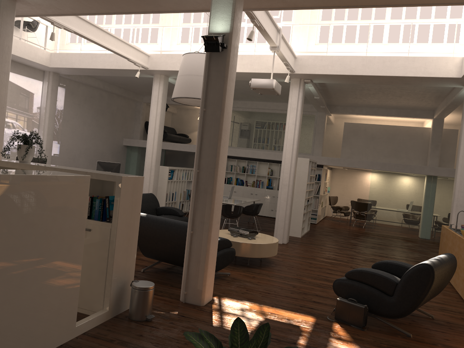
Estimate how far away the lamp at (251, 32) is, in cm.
766.2
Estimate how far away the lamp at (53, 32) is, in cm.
922.6
